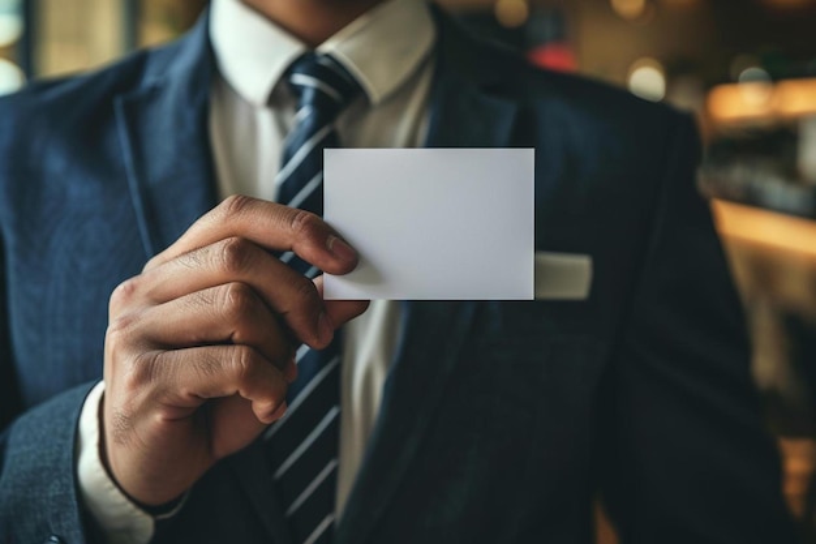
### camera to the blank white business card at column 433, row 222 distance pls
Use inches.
That's 21.9 in.

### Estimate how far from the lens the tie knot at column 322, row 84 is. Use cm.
Looks like 75.5 cm.

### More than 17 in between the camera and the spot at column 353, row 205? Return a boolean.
true

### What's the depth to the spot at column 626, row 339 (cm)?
It's 84.3 cm away.

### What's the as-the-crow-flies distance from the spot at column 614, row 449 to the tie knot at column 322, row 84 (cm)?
31.4 cm or so.

